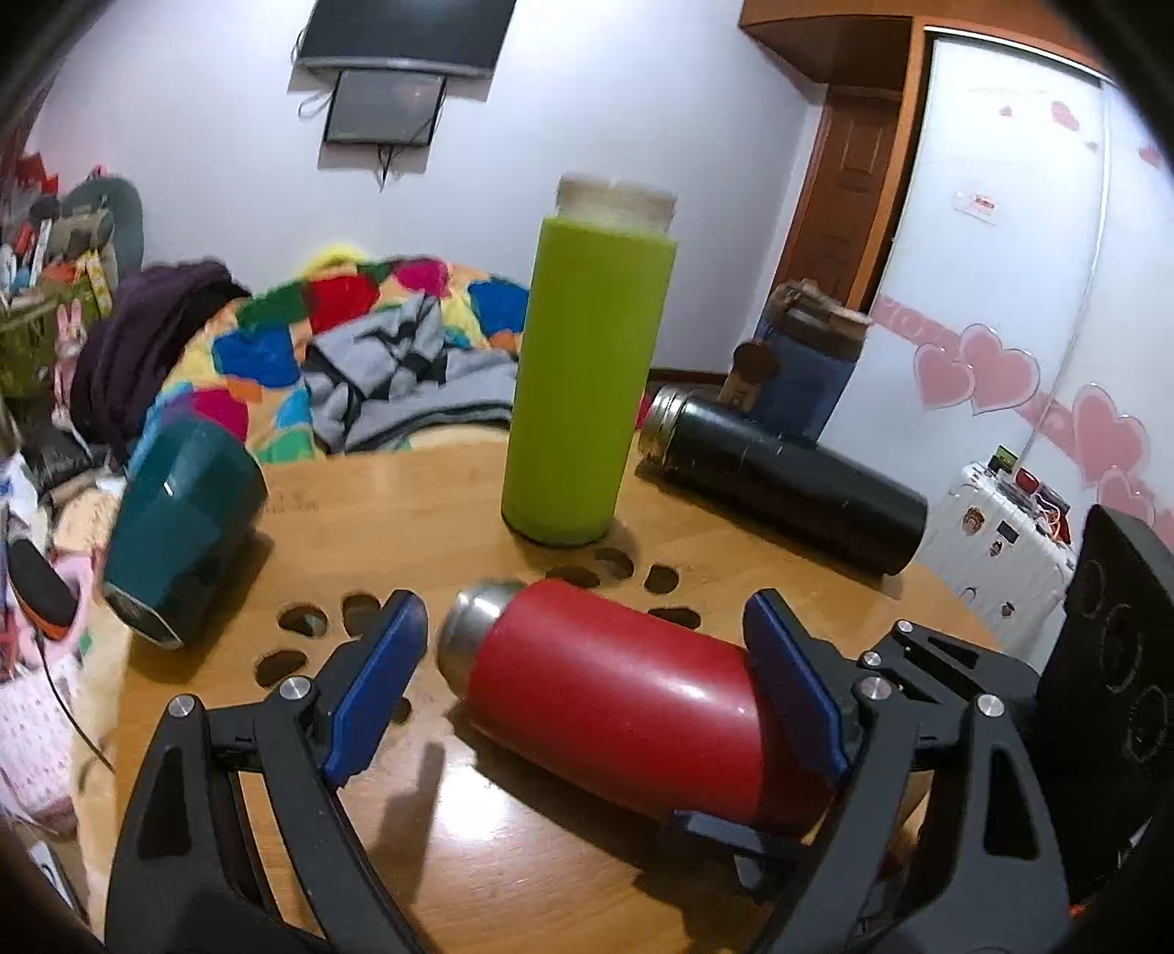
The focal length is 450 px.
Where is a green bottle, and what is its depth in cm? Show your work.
Position in the image: (588, 368)
Endpoints: (522, 351), (647, 376)
Size in the image = √((647 − 522)² + (376 − 351)²) = 127 px
True size ≈ 6.0 cm
Depth = focal length × true size ÷ size in the image = 450 × 6.0 ÷ 127 = 21.3 cm
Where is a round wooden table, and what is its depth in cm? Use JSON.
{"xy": [456, 507], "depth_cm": 25.7}
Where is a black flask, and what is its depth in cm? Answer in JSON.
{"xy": [778, 485], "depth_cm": 27.4}
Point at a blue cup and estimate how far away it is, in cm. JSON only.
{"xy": [808, 368], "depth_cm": 28.5}
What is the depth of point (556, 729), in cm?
10.9
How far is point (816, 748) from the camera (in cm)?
6.6
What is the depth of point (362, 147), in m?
1.18
